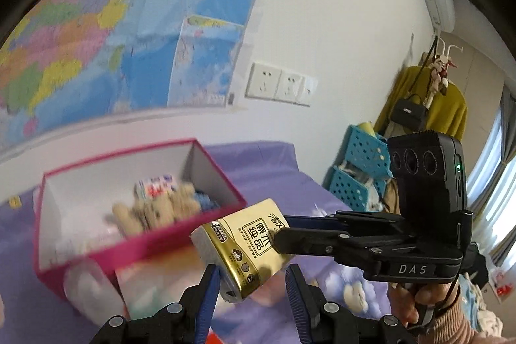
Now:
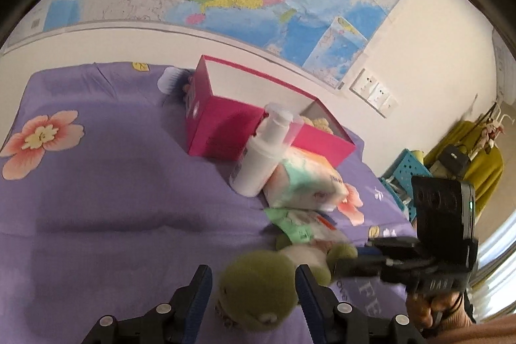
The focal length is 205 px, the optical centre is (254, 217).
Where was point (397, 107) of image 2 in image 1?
[319, 87]
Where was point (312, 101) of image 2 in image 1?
[190, 147]
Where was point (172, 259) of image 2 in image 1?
out of view
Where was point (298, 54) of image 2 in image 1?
[153, 93]
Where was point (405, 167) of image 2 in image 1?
[356, 146]
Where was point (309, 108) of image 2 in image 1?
[192, 155]
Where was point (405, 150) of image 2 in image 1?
[350, 127]
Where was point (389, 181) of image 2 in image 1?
[343, 167]
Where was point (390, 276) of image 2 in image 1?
moved
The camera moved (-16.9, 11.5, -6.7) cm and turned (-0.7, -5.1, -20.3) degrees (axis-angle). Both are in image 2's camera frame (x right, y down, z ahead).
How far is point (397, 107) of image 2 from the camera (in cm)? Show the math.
Same point in image 1: (319, 87)
Lens distortion: too large to triangulate
Estimated depth ~ 54.5 cm
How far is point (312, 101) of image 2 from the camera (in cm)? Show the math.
Same point in image 1: (190, 147)
Lens distortion: too large to triangulate
Estimated depth ~ 41.3 cm
